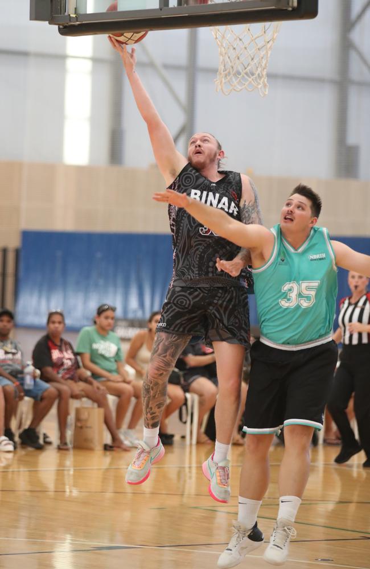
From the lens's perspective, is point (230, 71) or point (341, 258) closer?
point (341, 258)

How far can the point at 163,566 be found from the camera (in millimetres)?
9500

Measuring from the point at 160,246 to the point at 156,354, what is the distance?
71.8 feet

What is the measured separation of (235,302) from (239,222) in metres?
1.17

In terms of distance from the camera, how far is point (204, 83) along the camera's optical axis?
34719 mm

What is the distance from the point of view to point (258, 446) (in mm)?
9508

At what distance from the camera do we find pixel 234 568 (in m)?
9.77

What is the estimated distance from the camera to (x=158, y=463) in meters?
18.4

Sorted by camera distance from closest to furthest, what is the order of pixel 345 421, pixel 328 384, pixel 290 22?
pixel 328 384
pixel 345 421
pixel 290 22

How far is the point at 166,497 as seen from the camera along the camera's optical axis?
1430 centimetres

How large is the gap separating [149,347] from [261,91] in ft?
24.9

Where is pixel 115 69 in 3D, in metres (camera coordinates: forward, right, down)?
(34.34, -1.38, -4.31)

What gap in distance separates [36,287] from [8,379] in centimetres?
1417

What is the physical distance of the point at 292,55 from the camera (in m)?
34.6

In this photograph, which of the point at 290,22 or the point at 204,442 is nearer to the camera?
the point at 204,442

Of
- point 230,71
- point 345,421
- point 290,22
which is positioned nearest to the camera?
point 230,71

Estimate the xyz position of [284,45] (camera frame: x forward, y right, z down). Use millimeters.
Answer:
(34469, 2008, -4810)

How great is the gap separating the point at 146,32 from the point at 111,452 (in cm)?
1013

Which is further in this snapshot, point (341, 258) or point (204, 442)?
point (204, 442)

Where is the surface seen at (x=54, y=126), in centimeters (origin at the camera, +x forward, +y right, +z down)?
(3416, -259, -316)

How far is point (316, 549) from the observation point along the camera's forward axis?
10648 mm

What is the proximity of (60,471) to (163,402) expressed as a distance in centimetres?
614

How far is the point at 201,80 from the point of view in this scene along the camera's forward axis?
1367 inches
